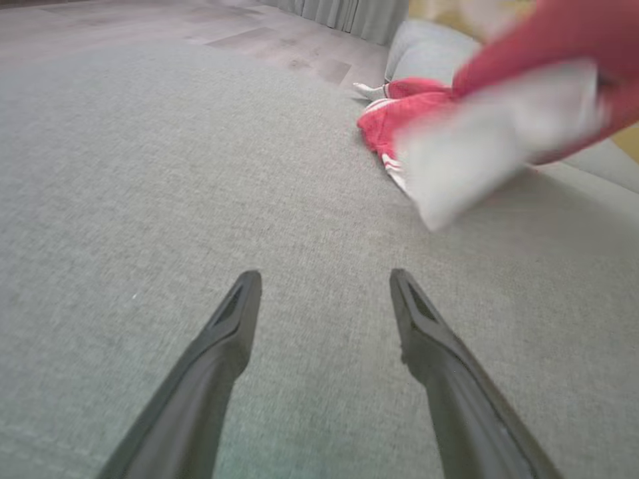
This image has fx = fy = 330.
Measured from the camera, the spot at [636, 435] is 5.5 in away.
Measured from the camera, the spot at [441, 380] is 2.8 in away.
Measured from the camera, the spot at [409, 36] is 64.3 in away.
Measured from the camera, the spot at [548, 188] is 11.8 in away.
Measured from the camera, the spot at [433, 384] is 2.9 in away.
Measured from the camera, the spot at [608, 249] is 9.6 in away.
